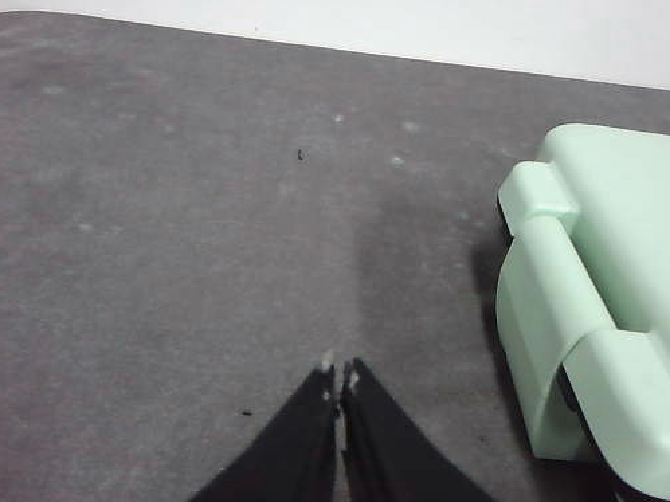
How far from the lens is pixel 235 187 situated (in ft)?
1.329

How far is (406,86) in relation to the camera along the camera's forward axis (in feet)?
1.993

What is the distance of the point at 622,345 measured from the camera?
197mm

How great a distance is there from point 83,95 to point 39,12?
0.247 metres

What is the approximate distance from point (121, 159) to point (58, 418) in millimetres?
219

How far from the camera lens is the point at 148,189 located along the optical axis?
0.389m

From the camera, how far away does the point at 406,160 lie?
0.470 metres

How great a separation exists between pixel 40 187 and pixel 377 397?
1.105 feet

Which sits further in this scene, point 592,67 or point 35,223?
point 592,67

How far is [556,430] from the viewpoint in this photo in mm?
240

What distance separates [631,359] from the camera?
192 mm

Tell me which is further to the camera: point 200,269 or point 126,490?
point 200,269

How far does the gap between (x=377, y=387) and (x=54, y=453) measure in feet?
0.575

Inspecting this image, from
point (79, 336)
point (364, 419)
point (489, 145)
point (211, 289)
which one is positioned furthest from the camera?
point (489, 145)

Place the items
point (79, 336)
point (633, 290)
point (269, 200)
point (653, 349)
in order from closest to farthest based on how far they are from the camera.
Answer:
1. point (653, 349)
2. point (633, 290)
3. point (79, 336)
4. point (269, 200)

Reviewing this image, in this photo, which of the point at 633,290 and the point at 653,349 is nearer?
the point at 653,349

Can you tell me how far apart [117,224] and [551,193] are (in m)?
0.237

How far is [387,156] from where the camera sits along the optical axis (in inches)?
18.52

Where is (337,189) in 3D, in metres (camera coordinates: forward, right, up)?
(0.419, 0.002, 0.042)

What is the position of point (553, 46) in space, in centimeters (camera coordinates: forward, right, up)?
(67.9, 24.5, 23.0)

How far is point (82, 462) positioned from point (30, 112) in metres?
0.321

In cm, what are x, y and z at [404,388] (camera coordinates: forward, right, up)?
(27.8, 3.2, -6.2)

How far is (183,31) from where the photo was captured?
670 millimetres
